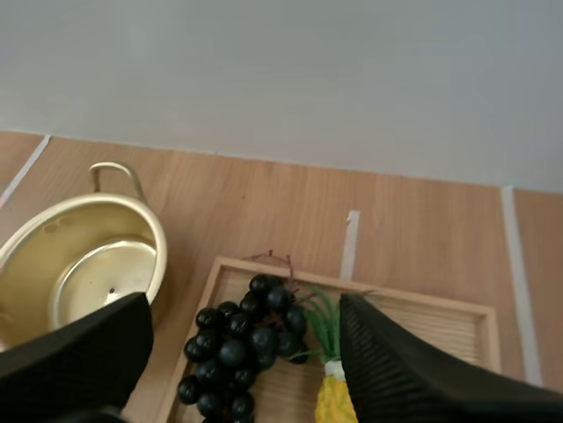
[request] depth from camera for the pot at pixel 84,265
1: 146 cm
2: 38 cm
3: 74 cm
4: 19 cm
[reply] 2
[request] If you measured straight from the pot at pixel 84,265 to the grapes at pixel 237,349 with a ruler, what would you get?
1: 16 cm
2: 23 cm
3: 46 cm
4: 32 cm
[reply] 2
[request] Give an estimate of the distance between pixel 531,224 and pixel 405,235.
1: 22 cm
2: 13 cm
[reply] 2
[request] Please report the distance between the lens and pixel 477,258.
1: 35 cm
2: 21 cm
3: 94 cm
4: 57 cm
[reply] 1
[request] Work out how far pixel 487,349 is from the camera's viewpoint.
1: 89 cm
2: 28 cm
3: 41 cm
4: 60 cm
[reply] 2
